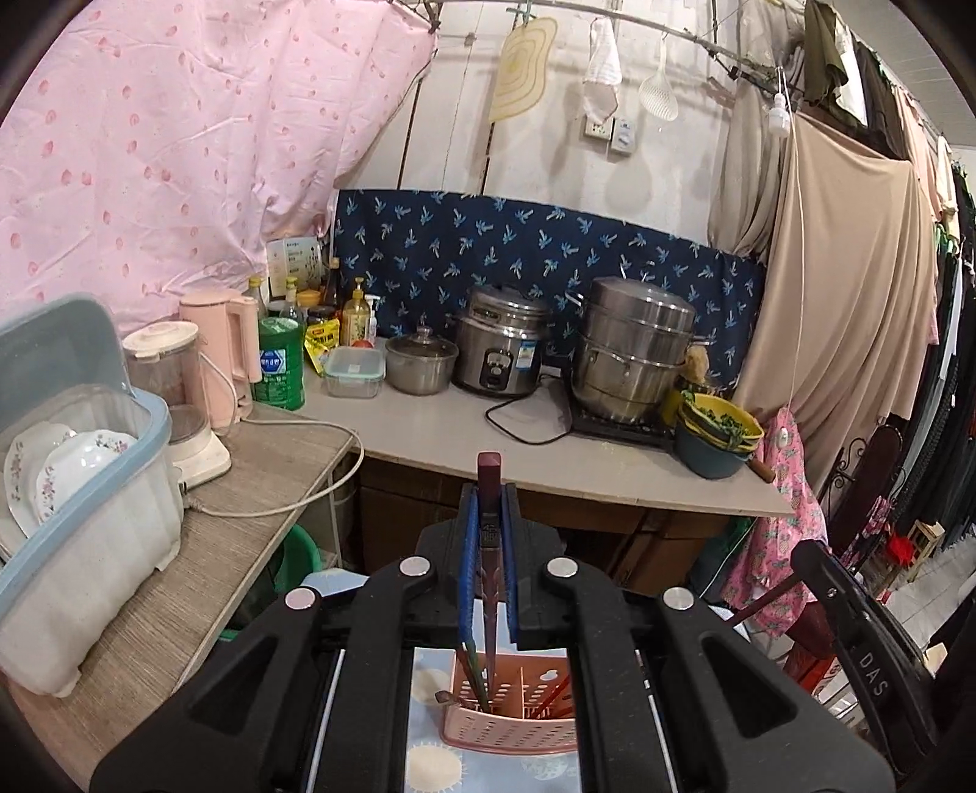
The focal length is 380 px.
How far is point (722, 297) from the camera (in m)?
1.01
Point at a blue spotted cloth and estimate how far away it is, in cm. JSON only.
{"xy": [421, 249], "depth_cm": 111.0}
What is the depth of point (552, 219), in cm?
102.2
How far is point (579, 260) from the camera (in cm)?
106.3
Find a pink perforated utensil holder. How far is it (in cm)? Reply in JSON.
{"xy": [523, 678], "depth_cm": 28.0}
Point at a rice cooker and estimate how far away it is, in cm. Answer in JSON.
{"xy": [503, 329], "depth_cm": 90.3}
